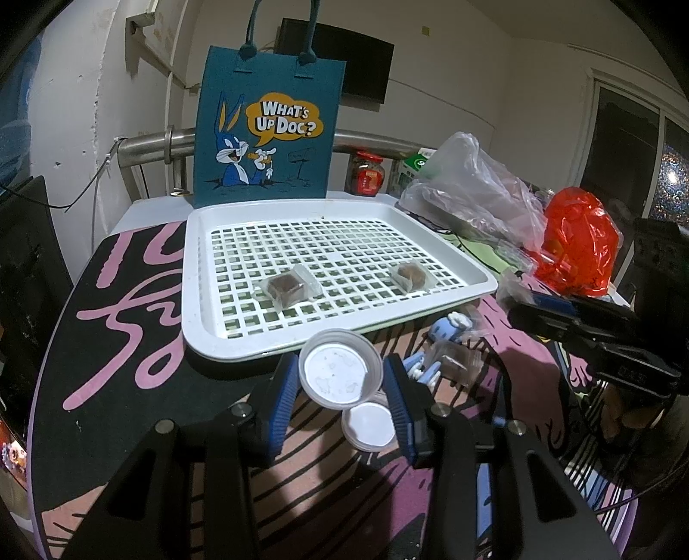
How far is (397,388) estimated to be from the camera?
0.312 feet

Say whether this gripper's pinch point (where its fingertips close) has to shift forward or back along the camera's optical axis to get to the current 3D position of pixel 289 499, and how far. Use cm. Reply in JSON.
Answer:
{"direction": "back", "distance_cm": 2.3}

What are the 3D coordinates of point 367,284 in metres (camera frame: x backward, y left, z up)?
(-0.266, -0.026, 0.007)

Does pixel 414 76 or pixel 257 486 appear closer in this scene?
pixel 257 486

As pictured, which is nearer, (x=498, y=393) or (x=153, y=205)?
(x=498, y=393)

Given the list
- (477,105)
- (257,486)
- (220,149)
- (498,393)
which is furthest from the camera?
(477,105)

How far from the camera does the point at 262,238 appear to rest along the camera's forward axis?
0.314 meters

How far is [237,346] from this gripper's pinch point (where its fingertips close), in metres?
0.063

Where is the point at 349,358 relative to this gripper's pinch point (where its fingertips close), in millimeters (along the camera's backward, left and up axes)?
(-6, -5, -1)

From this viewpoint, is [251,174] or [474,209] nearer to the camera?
[251,174]

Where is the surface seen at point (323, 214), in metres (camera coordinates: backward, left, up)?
(-0.395, 0.028, 0.118)

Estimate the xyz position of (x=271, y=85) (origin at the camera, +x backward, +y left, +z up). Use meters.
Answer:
(-0.355, 0.124, 0.368)

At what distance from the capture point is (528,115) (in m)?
1.675

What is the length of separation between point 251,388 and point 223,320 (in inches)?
2.43

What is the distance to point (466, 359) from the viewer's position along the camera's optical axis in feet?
0.631

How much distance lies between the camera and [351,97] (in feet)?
4.747

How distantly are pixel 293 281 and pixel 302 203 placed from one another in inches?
7.71

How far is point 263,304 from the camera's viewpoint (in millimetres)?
216

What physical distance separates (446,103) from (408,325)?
2403 mm

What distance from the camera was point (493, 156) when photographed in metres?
2.225

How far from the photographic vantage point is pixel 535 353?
23.1 centimetres

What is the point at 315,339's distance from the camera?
5.34 inches

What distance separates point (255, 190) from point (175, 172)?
0.669ft

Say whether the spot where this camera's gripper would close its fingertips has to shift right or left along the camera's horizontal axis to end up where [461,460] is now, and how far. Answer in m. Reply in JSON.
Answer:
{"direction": "right", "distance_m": 0.032}

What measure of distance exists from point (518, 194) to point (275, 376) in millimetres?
561

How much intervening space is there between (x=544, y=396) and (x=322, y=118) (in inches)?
21.36

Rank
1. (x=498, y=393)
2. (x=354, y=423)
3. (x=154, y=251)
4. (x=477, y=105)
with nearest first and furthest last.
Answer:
1. (x=354, y=423)
2. (x=498, y=393)
3. (x=154, y=251)
4. (x=477, y=105)
